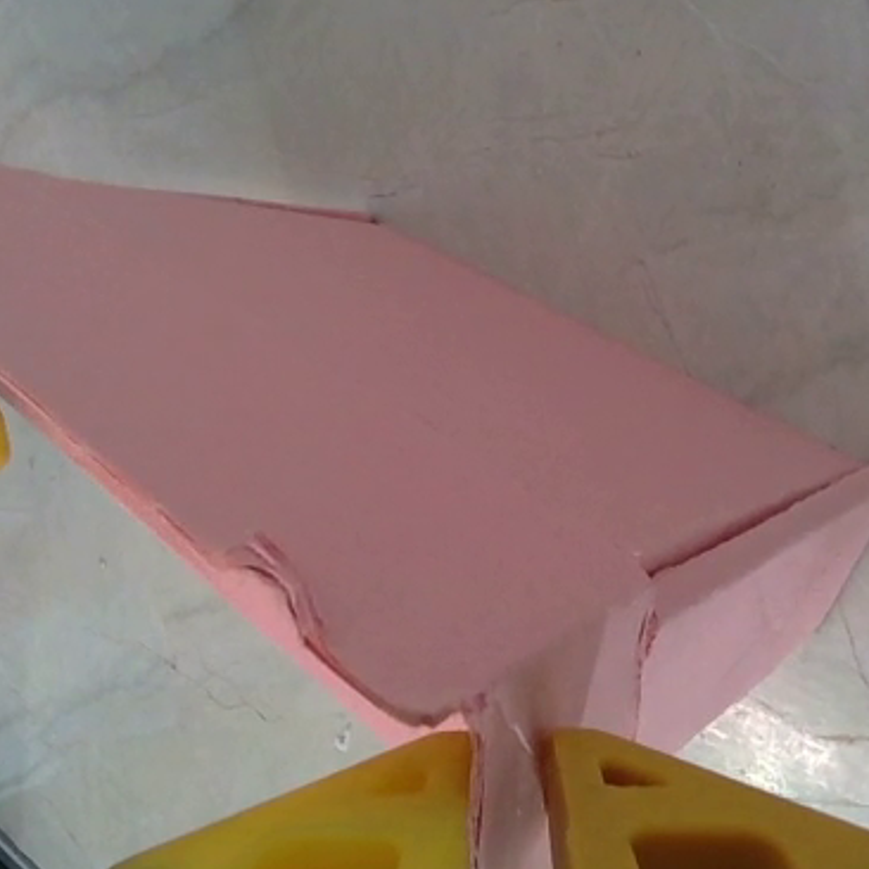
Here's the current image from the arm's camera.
How far ahead of the fingertips is the pink cardboard seen at (495, 521), measured along the gripper's pointing direction?
around 2.0 cm
How far do I need to slide sideways to line up with the pink cardboard seen at (495, 521)?
0.2 cm left
Vertical misalignment, gripper frame, to the pink cardboard seen at (495, 521): how much and which way?
1.8 cm up
